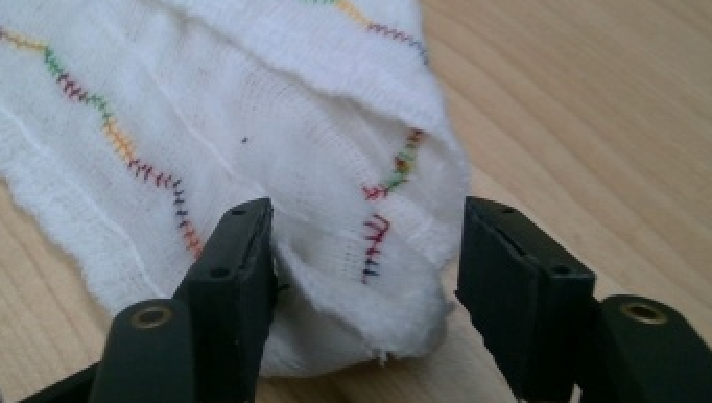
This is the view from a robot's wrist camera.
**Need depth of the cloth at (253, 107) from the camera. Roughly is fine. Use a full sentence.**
The camera is separated from the cloth at (253, 107) by 12 cm.

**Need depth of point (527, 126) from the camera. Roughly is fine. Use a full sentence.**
The camera is separated from point (527, 126) by 15 cm.

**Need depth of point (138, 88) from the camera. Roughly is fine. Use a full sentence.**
The camera is separated from point (138, 88) by 11 cm.

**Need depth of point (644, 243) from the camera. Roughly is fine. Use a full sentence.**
The camera is separated from point (644, 243) by 14 cm.

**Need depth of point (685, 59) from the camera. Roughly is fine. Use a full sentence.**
The camera is separated from point (685, 59) by 18 cm.

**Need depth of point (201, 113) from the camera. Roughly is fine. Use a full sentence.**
The camera is separated from point (201, 113) by 11 cm.

